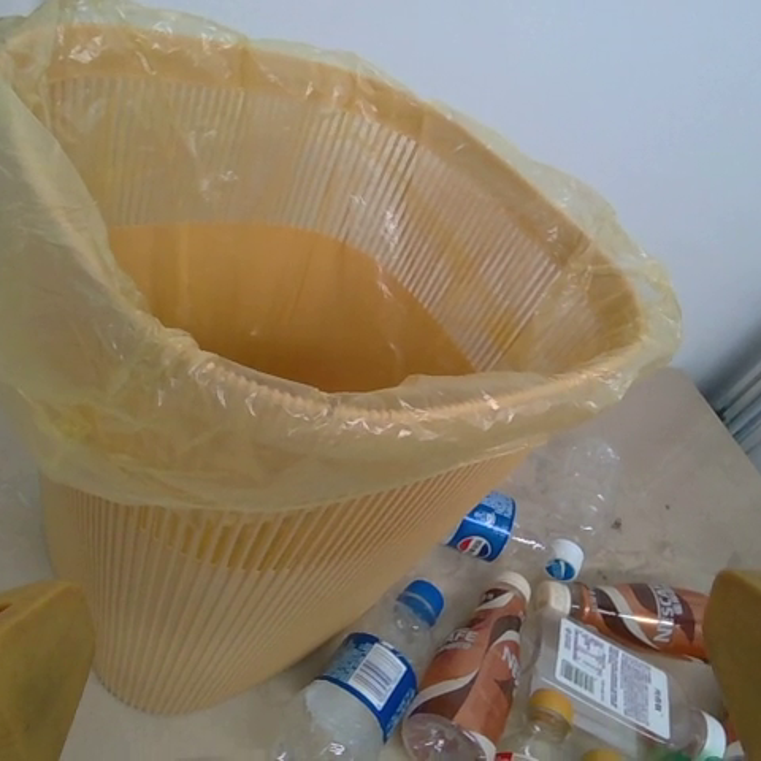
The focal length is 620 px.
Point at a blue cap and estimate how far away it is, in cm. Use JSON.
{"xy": [419, 595], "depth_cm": 44.0}
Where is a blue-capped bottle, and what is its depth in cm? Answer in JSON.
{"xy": [346, 714], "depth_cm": 35.2}
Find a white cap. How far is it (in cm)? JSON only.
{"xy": [568, 550], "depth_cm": 52.0}
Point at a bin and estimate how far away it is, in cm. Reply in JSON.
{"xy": [275, 308], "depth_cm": 44.8}
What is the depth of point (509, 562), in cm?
51.1
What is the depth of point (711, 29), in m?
0.572
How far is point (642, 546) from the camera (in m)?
0.628
